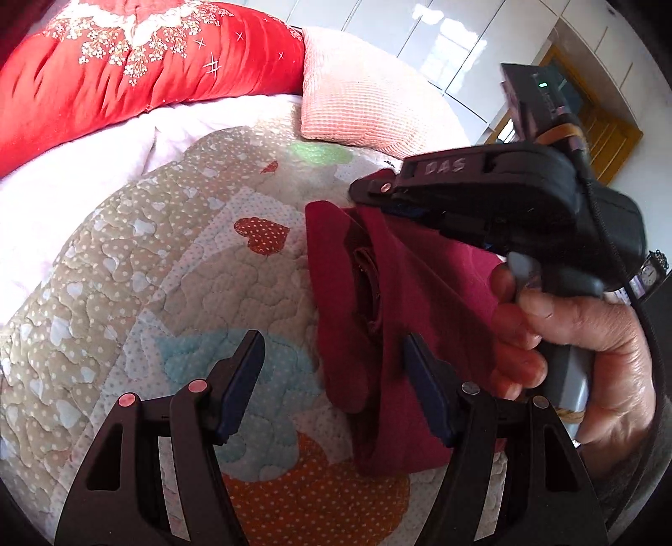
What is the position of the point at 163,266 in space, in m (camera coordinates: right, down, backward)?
(-0.111, -0.006, -0.145)

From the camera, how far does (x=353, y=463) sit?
11.7 cm

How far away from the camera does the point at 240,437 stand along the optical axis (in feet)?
0.35

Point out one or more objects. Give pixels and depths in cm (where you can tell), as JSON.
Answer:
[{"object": "white sheet", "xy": [75, 181]}, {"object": "dark red garment", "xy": [402, 302], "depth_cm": 13.4}, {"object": "quilted bedspread", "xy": [168, 269], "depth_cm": 14.5}]

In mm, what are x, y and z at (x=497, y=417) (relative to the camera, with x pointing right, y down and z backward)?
(49, 42, -57)

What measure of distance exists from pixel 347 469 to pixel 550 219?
150mm

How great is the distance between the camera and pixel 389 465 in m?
0.10

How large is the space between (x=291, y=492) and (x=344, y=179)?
0.31 metres

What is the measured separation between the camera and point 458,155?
8.0 centimetres

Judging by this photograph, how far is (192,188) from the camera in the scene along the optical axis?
195 mm

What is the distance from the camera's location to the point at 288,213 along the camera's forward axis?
0.23 metres

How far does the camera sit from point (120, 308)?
113 millimetres

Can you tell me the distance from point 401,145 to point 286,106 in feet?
0.70

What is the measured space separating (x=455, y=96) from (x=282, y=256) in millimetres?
1974

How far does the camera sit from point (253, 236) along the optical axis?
0.640 ft

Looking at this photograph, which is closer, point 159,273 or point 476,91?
point 159,273

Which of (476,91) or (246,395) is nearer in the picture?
(246,395)
